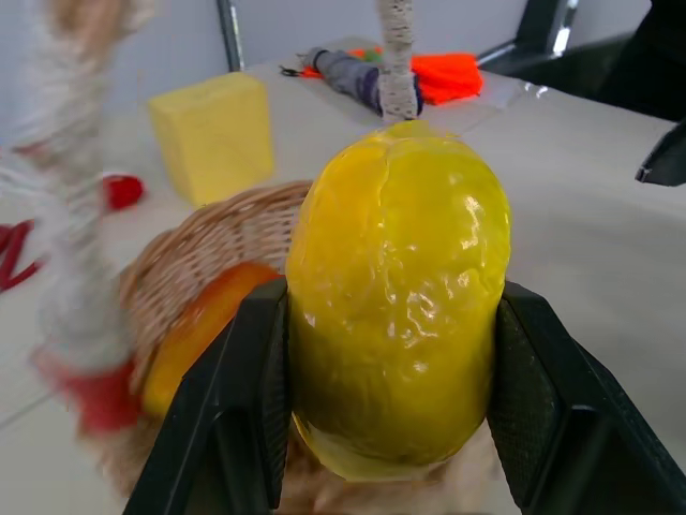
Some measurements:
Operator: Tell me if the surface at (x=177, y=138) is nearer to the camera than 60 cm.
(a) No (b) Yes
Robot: (b) Yes
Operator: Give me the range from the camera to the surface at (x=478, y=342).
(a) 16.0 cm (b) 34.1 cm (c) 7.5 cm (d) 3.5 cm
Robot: (c) 7.5 cm
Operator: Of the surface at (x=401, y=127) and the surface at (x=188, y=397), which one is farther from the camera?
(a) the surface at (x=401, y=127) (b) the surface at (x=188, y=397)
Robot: (a) the surface at (x=401, y=127)
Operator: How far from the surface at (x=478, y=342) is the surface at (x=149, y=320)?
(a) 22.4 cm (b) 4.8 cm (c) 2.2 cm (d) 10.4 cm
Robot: (a) 22.4 cm
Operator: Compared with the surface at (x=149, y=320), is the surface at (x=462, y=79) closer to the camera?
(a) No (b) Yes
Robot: (a) No
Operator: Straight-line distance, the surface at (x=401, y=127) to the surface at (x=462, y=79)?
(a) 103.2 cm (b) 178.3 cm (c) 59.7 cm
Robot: (c) 59.7 cm
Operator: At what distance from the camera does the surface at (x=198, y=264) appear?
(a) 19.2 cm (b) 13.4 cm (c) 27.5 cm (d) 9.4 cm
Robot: (c) 27.5 cm
